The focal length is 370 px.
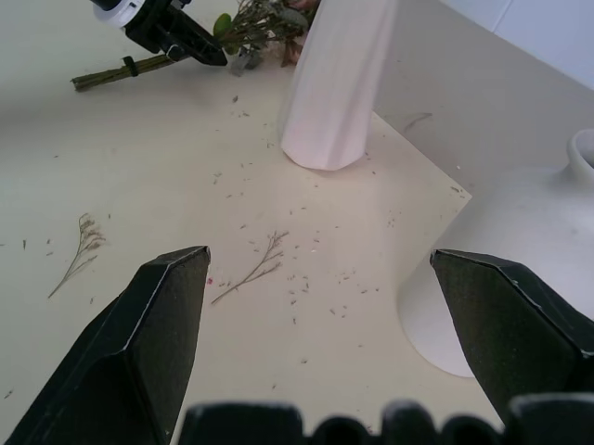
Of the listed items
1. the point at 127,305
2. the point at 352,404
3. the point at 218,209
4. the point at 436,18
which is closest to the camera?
the point at 127,305

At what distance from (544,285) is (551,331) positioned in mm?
13

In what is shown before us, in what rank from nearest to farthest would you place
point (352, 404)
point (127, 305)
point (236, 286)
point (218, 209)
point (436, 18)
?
1. point (127, 305)
2. point (352, 404)
3. point (236, 286)
4. point (218, 209)
5. point (436, 18)

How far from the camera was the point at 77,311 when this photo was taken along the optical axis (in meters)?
0.199

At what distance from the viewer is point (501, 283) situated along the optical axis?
74 millimetres

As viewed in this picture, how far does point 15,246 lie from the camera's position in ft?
0.707

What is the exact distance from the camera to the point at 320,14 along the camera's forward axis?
236mm

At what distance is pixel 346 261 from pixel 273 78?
0.228m

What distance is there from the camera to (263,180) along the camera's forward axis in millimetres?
289

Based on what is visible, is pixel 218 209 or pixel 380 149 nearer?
pixel 218 209

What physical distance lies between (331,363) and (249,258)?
0.083m

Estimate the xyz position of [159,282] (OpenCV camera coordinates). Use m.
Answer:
(-0.026, 0.012, 0.071)

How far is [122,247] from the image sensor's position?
22.8cm

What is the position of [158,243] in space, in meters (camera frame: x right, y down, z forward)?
(-0.087, 0.014, 0.234)

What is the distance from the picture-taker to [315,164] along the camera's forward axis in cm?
29.5

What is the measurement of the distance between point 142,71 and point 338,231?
0.794 ft

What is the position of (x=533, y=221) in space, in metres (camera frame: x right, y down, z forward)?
(0.098, 0.000, 0.149)

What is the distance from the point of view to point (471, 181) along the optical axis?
13.28 inches

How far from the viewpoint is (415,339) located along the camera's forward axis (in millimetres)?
218

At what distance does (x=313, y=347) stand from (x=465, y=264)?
14.0cm

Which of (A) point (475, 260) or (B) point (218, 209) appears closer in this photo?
(A) point (475, 260)

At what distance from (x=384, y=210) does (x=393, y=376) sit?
0.129m

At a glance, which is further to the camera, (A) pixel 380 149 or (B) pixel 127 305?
(A) pixel 380 149
